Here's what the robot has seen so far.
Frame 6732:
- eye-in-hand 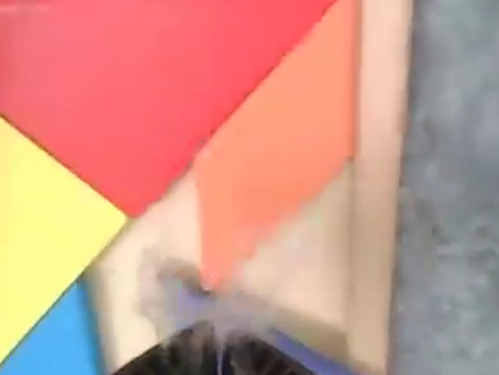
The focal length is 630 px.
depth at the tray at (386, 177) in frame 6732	15.7 centimetres
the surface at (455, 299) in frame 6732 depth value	17.1 centimetres
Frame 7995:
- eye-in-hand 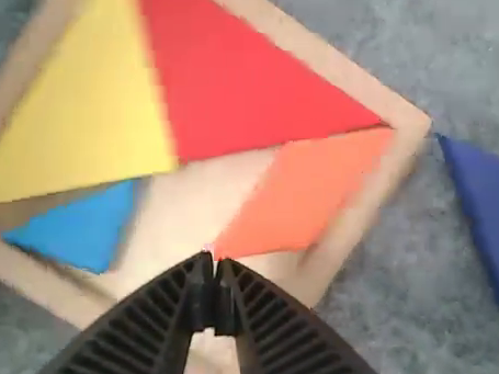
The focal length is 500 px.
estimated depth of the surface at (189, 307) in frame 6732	16.2 centimetres
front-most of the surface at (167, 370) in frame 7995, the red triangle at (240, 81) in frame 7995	the surface at (167, 370) in frame 7995
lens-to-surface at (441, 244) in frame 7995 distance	18.3 centimetres
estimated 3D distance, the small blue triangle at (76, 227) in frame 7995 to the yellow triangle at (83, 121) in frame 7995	3.6 centimetres
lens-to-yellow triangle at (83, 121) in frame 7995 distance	16.6 centimetres
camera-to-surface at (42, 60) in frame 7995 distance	16.4 centimetres
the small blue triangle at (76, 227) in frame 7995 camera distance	16.8 centimetres
